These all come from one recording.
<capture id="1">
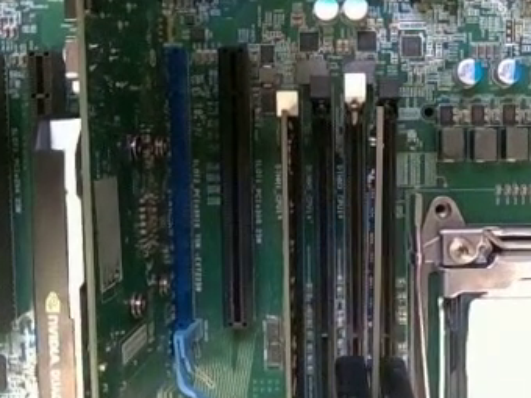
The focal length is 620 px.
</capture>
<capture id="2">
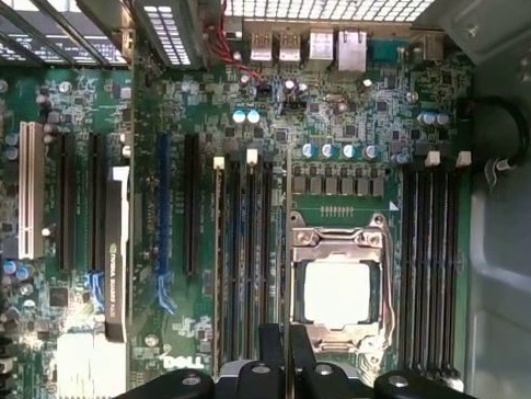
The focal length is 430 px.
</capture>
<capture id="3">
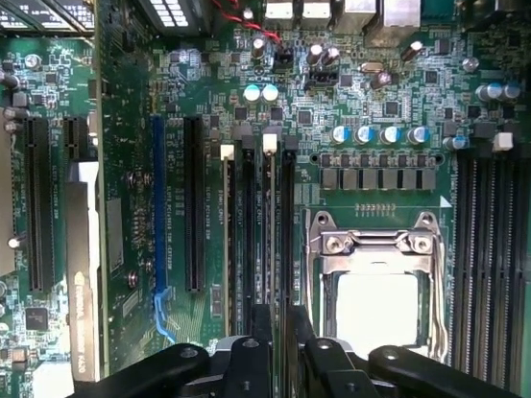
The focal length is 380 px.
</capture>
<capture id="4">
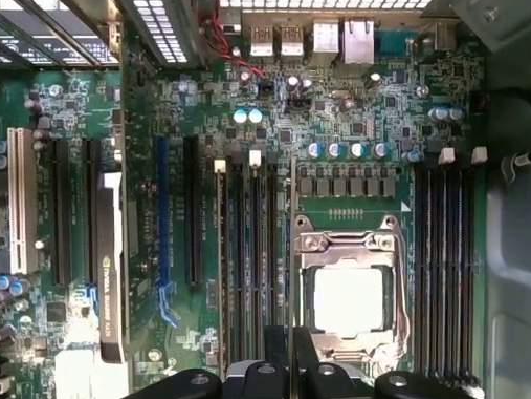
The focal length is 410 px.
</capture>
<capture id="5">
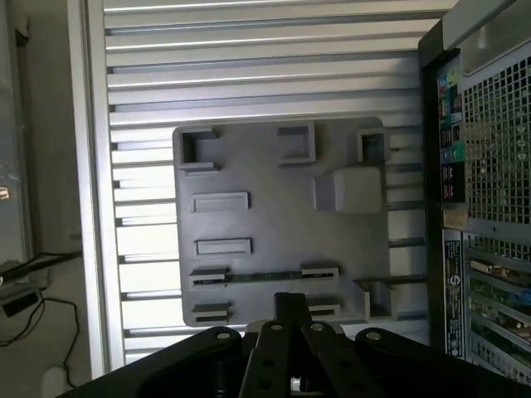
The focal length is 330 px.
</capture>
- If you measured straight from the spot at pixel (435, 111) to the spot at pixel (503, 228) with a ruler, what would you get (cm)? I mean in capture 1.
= 4.5
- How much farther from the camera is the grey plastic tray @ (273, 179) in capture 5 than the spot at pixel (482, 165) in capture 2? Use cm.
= 5.0
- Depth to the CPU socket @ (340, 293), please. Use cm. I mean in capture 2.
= 28.2
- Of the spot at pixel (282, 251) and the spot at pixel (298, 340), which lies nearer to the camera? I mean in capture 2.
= spot at pixel (298, 340)
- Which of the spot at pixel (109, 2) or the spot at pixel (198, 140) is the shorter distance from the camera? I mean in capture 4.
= spot at pixel (109, 2)
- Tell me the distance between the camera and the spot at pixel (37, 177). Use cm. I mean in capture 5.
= 120.1
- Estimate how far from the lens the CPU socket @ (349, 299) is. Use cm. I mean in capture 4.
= 25.5
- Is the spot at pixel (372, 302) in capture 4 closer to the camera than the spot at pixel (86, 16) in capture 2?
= no
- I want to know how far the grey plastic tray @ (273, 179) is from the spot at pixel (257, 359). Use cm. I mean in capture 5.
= 25.6
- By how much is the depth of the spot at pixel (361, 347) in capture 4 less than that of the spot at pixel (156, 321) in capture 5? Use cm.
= 8.9
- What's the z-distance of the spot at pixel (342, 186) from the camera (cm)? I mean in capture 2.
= 28.3
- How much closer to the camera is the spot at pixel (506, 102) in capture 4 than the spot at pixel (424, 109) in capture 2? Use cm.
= 4.8
